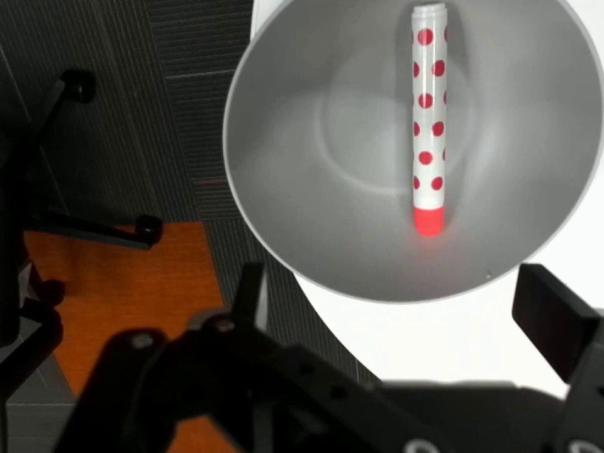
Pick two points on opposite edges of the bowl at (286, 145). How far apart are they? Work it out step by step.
Real size ≈ 17.6 cm
Edge pixels: (223, 151), (601, 151)
Size in the image = 601 − 223 = 378 px
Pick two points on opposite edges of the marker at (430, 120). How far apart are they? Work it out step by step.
Real size ≈ 1.8 cm
Edge pixels: (412, 120), (445, 120)
Size in the image = 445 − 412 = 33 px
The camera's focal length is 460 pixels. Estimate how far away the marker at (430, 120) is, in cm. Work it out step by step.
Depth = focal length × real size ÷ size in the image = 460 × 1.8 ÷ 33 = 25.1 cm
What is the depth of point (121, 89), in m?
1.014
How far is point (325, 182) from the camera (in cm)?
28.6
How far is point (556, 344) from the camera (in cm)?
13.3
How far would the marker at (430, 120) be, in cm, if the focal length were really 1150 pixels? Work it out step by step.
Depth = focal length × real size ÷ size in the image = 1150 × 1.8 ÷ 33 = 62.7 cm
